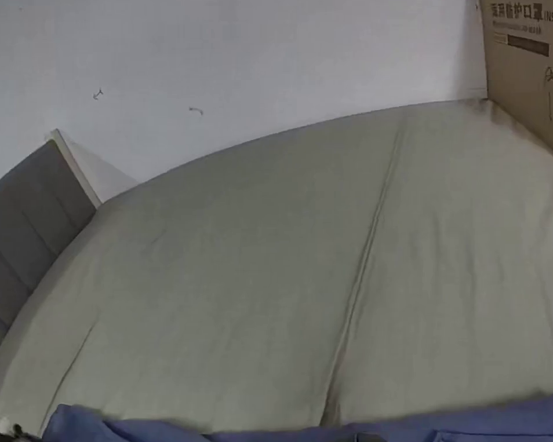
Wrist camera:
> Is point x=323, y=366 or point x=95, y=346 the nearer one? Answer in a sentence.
Point x=323, y=366 is closer.
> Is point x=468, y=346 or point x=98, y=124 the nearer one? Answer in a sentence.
Point x=468, y=346 is closer.
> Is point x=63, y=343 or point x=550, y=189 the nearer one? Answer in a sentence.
Point x=550, y=189 is closer.
